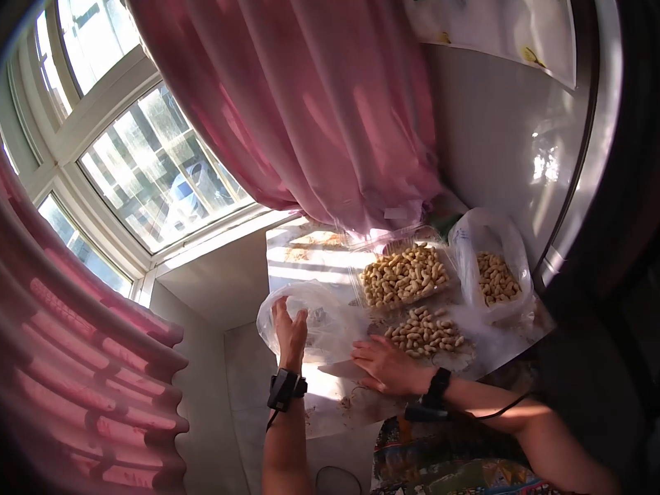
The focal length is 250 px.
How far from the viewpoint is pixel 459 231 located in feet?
1.530

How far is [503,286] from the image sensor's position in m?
0.442

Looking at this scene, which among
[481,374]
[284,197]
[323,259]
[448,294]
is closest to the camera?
[481,374]

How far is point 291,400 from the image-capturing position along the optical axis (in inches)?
13.35

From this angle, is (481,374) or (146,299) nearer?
(481,374)

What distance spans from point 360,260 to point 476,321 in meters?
0.322

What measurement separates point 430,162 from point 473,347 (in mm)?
521

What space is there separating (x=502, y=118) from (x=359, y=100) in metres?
0.457

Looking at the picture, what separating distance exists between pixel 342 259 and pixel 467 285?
13.08 inches

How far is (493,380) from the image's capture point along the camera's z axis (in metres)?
0.432

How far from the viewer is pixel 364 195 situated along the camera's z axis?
70.5 centimetres

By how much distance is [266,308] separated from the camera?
503 mm

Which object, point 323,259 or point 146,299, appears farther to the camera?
point 146,299

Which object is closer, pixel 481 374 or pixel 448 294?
pixel 481 374

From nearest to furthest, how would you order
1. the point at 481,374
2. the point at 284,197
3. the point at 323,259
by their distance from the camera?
the point at 481,374 → the point at 323,259 → the point at 284,197

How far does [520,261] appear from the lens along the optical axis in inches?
16.50

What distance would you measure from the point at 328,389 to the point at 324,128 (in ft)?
1.962

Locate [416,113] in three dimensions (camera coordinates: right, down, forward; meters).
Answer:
(0.224, -0.353, 0.570)

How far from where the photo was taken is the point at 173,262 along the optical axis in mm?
916

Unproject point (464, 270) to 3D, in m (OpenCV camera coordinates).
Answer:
(0.253, 0.044, 0.428)

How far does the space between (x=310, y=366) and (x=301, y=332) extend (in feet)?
0.399

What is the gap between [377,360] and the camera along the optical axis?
39.9 cm

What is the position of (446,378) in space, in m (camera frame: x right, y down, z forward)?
(0.182, 0.210, 0.333)
